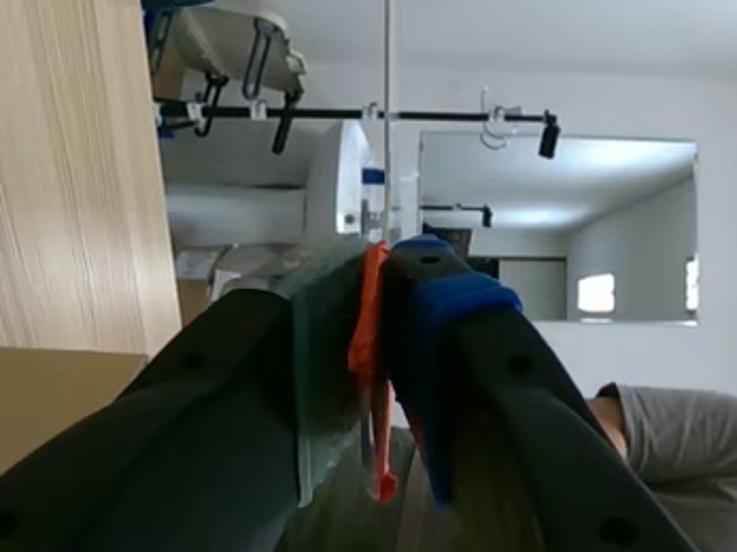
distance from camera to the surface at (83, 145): 0.423 metres
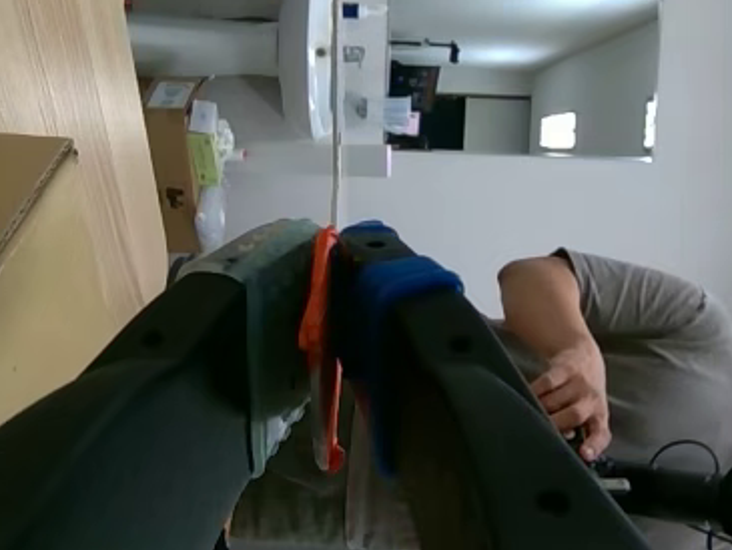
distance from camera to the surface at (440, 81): 2.582 metres
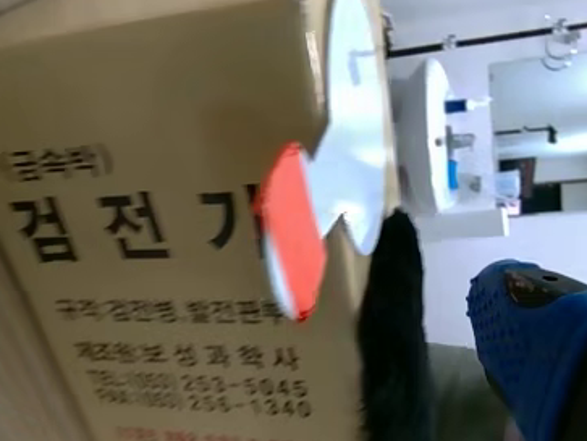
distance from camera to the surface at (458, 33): 2.468 metres
